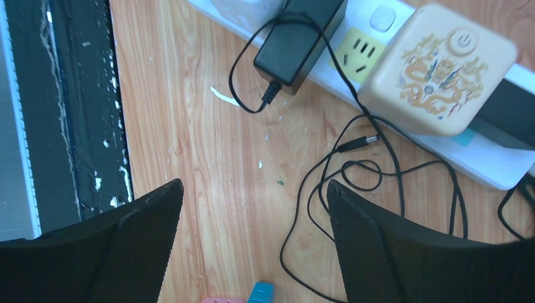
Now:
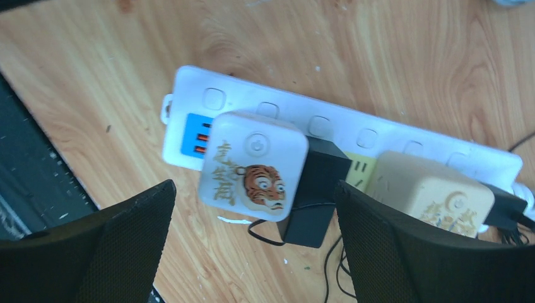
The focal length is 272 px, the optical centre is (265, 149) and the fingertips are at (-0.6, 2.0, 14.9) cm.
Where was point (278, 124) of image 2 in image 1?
out of view
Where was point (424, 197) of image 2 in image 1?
[421, 26]
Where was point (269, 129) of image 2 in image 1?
out of view
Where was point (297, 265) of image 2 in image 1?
[271, 174]
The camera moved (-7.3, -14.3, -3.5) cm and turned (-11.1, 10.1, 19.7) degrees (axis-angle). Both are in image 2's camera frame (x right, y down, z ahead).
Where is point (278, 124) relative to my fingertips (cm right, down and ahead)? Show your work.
Same point in image 1: out of view, so can't triangulate
Depth: about 16.1 cm
Right of the camera = (x - centre x) * depth / focal length = (278 - 265) * 16.1 / 272 = 0.8 cm
Down from the camera = (y - centre y) * depth / focal length = (124 - 149) * 16.1 / 272 = -1.5 cm
Offset = (right, down, depth) - fingertips = (0.8, -1.5, 16.1) - (-0.6, 2.0, 14.9) = (1.4, -3.5, 1.2) cm
Between the fingers? no
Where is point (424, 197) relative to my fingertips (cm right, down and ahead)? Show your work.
Same point in image 1: (421, 26)
Lens distortion: small
Without the rotation = (421, 26) rotated by (11.1, -10.1, -19.7) degrees = (318, -74)
Shift in y = -74 - 197 = -271 px
Pixels from centre = -74 - 149 = -223 px
Depth = (focal length * move down - pixels from centre * move ahead) / shift = (272 * (-14.3) - (-223) * (-3.5)) / (-271) = (-3889.6 - 780.5) / (-271) = -4670.1 / (-271) = 17.2 cm
Right of the camera: about 10.2 cm
Down from the camera: about 3.1 cm
Offset = (right, down, depth) - fingertips = (10.2, 3.1, 17.2) - (-0.6, 2.0, 14.9) = (10.8, 1.1, 2.3) cm
Between the fingers? no
